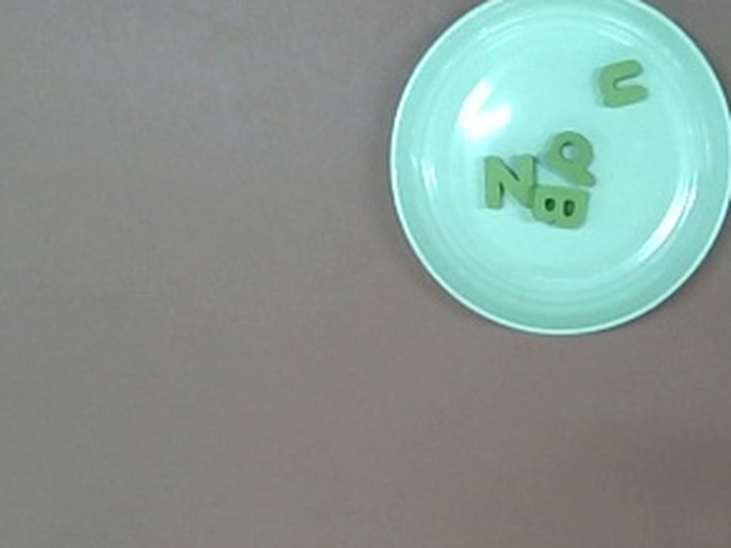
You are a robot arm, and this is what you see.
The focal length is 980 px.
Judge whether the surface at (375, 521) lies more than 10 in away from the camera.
yes
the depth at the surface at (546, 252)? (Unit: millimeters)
591
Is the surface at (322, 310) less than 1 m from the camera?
yes
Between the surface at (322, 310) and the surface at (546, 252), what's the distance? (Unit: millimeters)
146
